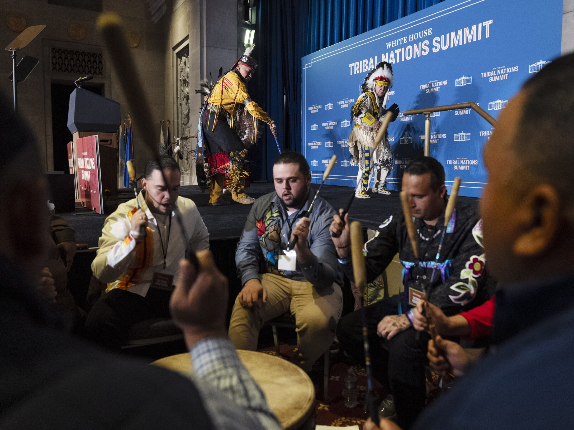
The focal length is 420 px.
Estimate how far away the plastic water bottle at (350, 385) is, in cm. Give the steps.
Edges: (348, 368), (351, 408)
Actual size ≈ 21.8 cm
Size in the image = √((351 - 348)² + (408 - 368)²) = 40 px
Depth = focal length · actual size / size in the image = 420 · 21.8 / 40 = 228.9 cm
